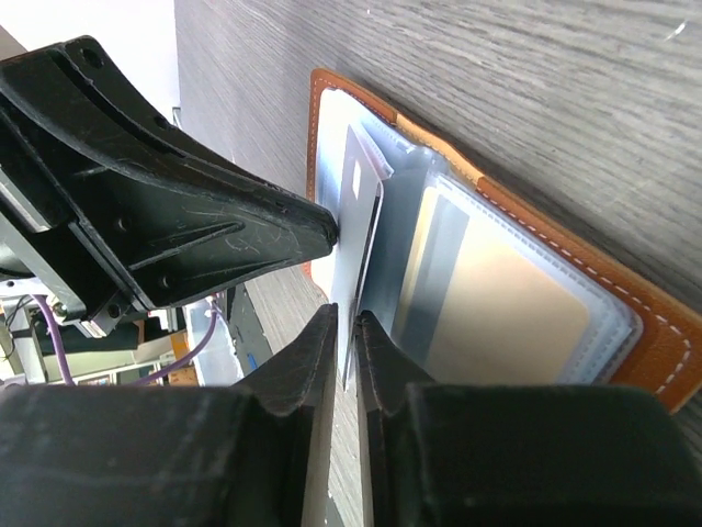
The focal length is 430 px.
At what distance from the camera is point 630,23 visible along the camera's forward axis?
3.00 inches

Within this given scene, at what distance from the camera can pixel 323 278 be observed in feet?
0.65

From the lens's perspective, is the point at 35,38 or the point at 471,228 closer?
the point at 471,228

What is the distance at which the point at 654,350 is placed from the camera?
0.07 meters

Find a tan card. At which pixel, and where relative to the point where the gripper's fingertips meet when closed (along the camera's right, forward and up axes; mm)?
[516,317], offset (39, -56, 6)

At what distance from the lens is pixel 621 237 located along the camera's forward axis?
83mm

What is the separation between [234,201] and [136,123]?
4.8cm

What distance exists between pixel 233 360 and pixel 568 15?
0.47 meters

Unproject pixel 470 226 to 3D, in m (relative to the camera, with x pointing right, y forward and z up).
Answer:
(0.028, 0.103, 0.009)

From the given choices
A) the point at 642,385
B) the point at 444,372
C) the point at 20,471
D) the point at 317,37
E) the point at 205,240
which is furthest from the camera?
the point at 317,37

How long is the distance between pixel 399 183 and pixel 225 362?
48.2 cm

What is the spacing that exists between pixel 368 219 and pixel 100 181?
0.10 m

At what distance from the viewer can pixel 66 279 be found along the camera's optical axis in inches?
6.19

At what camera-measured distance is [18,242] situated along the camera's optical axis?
5.84 inches

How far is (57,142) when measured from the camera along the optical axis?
0.14 meters

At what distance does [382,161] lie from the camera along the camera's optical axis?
129mm

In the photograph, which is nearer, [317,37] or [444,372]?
[444,372]

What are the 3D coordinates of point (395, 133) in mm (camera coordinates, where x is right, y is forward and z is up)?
(13, 130, 39)
